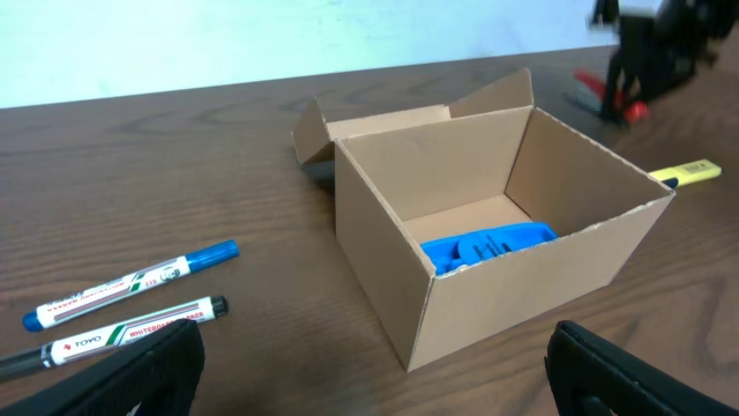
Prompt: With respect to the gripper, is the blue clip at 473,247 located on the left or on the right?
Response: right

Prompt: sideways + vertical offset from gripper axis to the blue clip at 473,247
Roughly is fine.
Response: 3 inches right, 3 inches down

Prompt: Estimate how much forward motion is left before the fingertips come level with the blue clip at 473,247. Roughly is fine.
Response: 7 inches

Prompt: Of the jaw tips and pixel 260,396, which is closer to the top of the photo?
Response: the jaw tips

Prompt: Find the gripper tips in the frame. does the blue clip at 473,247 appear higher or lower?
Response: higher

